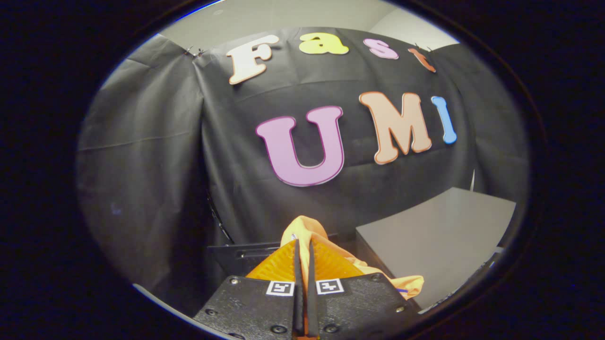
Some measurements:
Operator: The spot at pixel <414, 186> — depth in millimeters? Just the number.
Robot: 557
Operator: Distance of the spot at pixel <368, 85> from the lens in millimeters? Just the number.
Robot: 476
Operator: what depth is the spot at pixel <350, 194> at
(in millimeters) Just the number.
Robot: 579
Operator: Depth to the spot at pixel <213, 103>, please. (in millimeters) Just the number.
Robot: 500
Operator: Guess how far the spot at pixel <413, 195> is from the lens. (in millimeters) Just the number.
Robot: 567
Operator: Please determine how far apart the spot at pixel <413, 195> and the spot at pixel <350, 194> are. (in millimeters) Just the number.
Robot: 308
